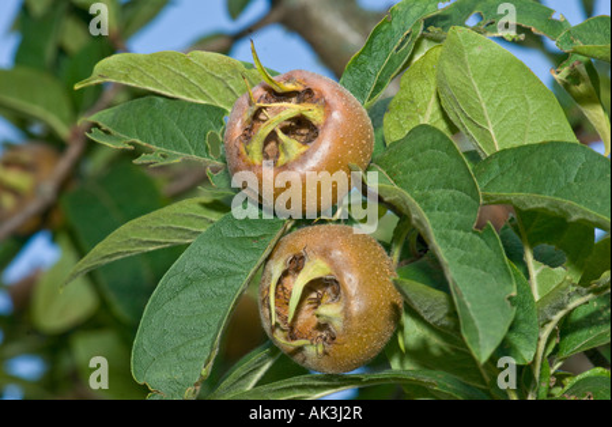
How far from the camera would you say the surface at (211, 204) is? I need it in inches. 13.5 in
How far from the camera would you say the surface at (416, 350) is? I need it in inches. 13.3 in
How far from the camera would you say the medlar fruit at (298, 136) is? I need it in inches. 12.1 in
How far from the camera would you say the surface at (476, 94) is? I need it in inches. 12.6 in
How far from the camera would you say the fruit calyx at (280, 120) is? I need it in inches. 11.5 in
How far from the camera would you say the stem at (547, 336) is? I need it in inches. 12.5 in
